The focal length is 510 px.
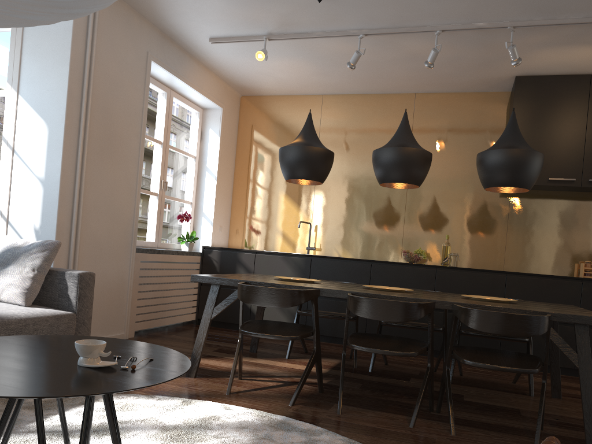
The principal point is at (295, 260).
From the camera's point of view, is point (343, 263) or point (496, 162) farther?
point (343, 263)

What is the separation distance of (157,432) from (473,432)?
164cm

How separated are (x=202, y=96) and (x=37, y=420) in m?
4.65

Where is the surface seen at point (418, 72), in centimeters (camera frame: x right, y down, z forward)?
(122, -187, 509)

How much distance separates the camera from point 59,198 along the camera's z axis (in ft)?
12.1

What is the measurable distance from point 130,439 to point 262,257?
11.1ft

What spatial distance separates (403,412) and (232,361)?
1.51 meters

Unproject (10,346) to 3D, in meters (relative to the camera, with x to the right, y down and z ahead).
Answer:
(-0.97, 0.29, 1.73)

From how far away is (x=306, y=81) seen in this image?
5641 millimetres

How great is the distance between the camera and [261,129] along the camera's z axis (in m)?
6.27

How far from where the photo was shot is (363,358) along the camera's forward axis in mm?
4593

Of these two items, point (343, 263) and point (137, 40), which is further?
point (343, 263)

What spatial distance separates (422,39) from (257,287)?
2.79 meters

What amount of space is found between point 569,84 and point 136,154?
4.05 meters

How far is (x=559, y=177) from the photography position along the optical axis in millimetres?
4817

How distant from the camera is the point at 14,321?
8.85ft

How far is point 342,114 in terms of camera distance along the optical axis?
5.96 metres

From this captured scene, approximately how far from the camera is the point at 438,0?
3.69m

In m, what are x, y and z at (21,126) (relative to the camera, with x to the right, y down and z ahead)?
(-2.03, -0.99, 3.78)

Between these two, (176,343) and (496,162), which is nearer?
(496,162)

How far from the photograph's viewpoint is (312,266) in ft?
17.4

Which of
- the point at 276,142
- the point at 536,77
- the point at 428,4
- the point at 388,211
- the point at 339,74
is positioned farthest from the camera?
the point at 276,142

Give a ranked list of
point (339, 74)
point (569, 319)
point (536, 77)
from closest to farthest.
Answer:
1. point (569, 319)
2. point (536, 77)
3. point (339, 74)
